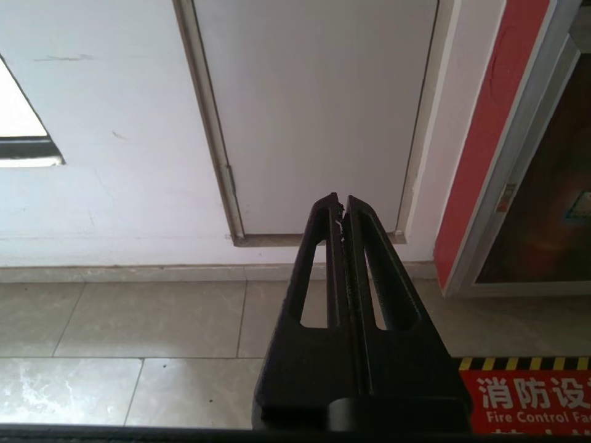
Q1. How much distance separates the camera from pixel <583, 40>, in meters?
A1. I'd say 0.646 m.

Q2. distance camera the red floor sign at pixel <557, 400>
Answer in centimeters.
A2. The red floor sign at pixel <557, 400> sits about 110.0 cm away.

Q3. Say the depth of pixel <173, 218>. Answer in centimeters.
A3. Its depth is about 124.6 cm.

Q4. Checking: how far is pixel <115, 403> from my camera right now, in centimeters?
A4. 118.3 cm.

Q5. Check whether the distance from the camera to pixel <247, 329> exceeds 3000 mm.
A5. No

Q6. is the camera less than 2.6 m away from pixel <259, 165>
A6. Yes

